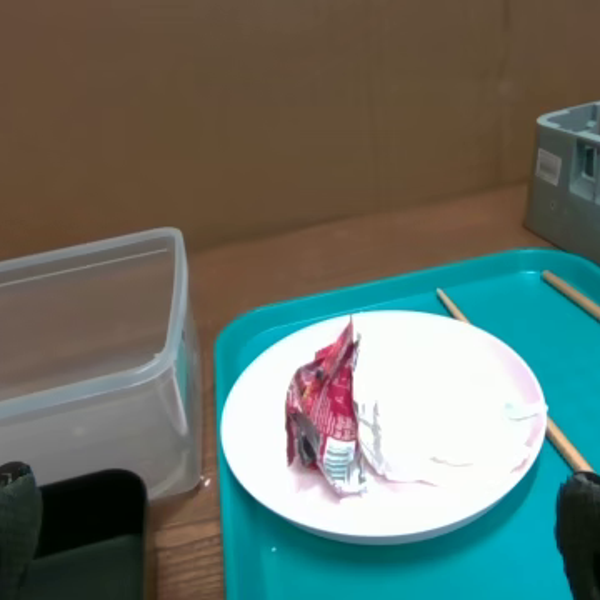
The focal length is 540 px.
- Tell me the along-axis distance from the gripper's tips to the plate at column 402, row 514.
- Roughly 12.5 cm.
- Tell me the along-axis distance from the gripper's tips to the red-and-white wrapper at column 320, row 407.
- Roughly 15.9 cm.
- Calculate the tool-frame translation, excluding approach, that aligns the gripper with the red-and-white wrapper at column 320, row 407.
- Right 1.0 cm; down 10.2 cm.
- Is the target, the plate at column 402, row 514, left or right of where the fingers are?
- Right.
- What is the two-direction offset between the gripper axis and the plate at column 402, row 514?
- Right 5.1 cm; down 14.2 cm.
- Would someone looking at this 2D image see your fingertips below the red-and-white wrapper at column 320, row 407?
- Yes.
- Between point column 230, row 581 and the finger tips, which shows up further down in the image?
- Point column 230, row 581.
